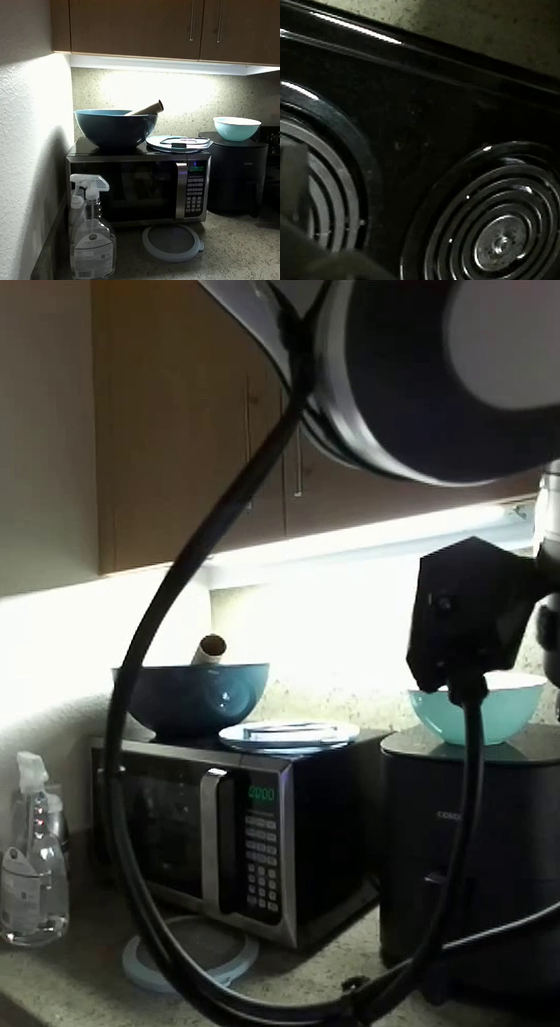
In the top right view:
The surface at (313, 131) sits 40.0cm from the camera.
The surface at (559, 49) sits 57.4cm from the camera.
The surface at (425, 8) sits 48.3cm from the camera.
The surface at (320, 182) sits 41.6cm from the camera.
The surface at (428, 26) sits 48.9cm from the camera.
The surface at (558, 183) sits 54.7cm from the camera.
